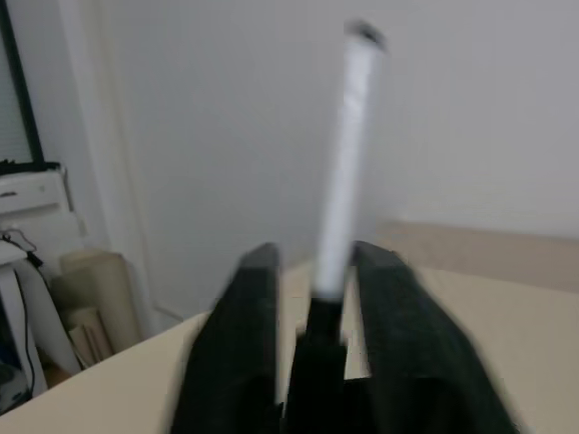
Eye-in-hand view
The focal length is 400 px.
Please report the distance between the lens and point (24, 346). Use a full sentence.
From the viewpoint of this photo, point (24, 346) is 0.97m away.
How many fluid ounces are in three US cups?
24 fluid ounces
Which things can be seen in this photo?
A white marker-like stick with dark ends, dark gripper fingers, a pale tabletop, plain walls, and some white and beige items at the left are in view.
is point (194, 352) nearer to camera compared to the white marker at (345, 158)
True or false?
True
Please verify whether the lens is less than 0.16m from point (394, 281). True or false?
True
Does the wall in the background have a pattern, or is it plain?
The wall is plain, with no visible pattern.
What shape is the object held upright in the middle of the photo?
It is a long, thin cylinder.
Please verify whether the lens is less than 0.04m from point (253, 261). True or false?
False
